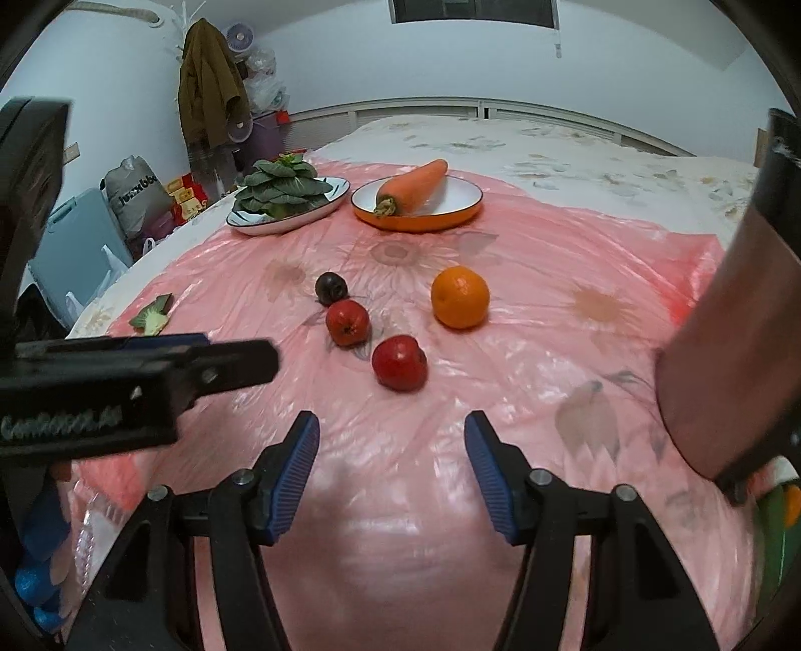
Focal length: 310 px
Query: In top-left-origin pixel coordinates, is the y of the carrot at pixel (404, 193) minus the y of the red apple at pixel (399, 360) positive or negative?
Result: Negative
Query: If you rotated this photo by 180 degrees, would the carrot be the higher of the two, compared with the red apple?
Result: No
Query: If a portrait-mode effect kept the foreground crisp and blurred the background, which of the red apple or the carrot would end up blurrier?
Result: The carrot
